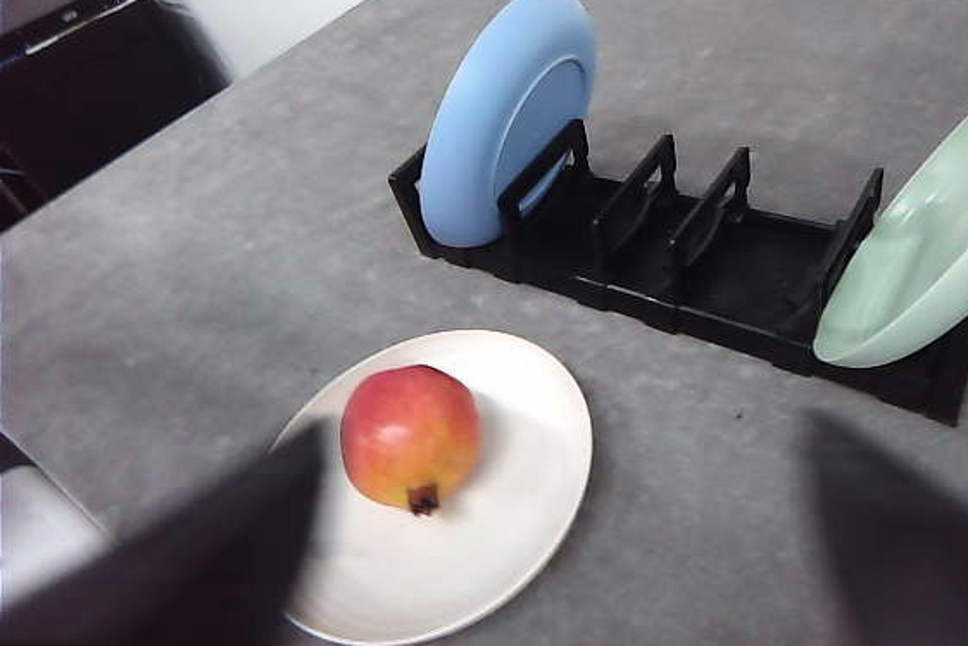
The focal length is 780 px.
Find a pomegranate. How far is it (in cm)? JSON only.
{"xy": [409, 436], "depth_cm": 41.1}
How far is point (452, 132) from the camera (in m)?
0.472
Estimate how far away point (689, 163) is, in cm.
64.6
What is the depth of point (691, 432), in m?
0.453
